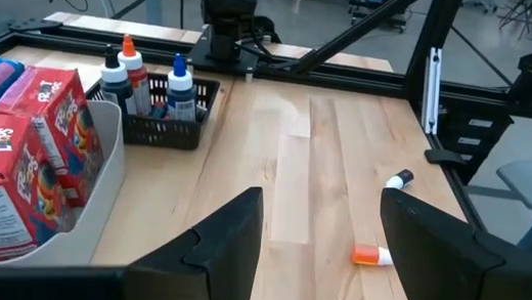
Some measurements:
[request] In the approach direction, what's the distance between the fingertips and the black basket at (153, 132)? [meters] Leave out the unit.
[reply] 0.296
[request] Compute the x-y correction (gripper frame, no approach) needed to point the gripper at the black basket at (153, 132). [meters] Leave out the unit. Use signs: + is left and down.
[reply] 0.186, 0.068
